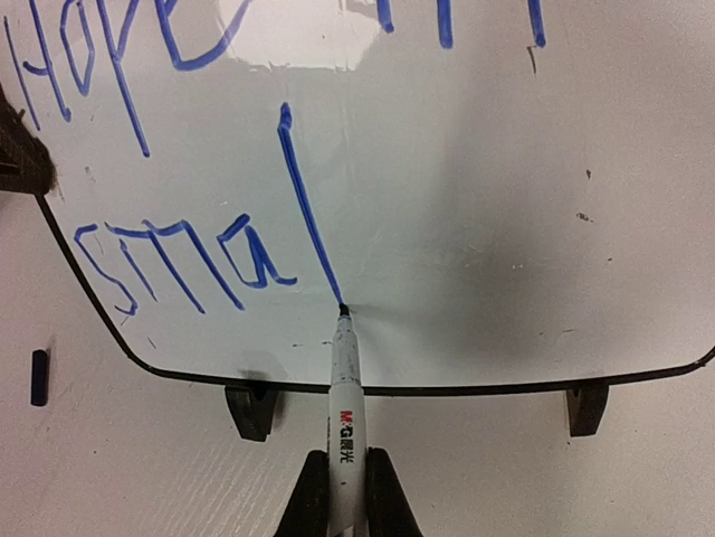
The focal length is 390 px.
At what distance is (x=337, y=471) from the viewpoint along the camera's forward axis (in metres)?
0.08

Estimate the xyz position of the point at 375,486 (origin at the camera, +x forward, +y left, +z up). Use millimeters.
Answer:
(75, -6, -46)

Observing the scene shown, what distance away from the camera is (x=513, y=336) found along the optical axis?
13.0 cm

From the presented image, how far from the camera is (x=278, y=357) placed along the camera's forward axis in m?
0.16

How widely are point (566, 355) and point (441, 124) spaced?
0.10 metres

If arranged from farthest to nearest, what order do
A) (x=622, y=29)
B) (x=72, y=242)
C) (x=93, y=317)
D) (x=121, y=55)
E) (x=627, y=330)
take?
(x=93, y=317) > (x=72, y=242) > (x=627, y=330) > (x=121, y=55) > (x=622, y=29)

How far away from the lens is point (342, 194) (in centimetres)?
10.9

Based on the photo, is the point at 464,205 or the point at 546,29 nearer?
the point at 546,29

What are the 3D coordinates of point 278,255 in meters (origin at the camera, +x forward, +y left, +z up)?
(0.125, 0.023, 0.005)

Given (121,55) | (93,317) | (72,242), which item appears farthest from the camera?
(93,317)

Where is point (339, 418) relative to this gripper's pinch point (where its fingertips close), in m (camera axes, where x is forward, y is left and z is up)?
(0.001, 0.005, 0.013)

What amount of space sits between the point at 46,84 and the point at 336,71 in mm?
108

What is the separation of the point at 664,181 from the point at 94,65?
180 millimetres

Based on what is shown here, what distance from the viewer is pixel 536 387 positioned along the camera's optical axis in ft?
0.47

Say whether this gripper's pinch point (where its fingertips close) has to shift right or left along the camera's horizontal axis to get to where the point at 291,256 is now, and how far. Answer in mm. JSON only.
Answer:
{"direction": "left", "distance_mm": 21}

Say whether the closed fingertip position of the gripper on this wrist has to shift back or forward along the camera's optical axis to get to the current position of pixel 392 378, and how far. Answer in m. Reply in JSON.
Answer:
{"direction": "forward", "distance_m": 0.059}

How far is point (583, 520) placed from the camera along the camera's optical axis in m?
0.14

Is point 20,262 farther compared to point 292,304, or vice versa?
point 20,262

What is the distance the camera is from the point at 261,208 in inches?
4.56

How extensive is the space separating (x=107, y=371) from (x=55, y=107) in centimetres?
17.7

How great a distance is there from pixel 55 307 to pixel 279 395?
21.2 centimetres

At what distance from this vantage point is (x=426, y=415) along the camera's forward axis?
17.7 cm

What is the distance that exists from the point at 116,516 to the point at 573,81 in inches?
11.61

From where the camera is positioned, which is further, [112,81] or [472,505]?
[472,505]

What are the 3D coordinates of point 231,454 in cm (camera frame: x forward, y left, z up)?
(18.3, 6.2, -9.7)

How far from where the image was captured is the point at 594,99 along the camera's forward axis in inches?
3.10

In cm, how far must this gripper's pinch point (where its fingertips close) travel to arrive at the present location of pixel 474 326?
6.3
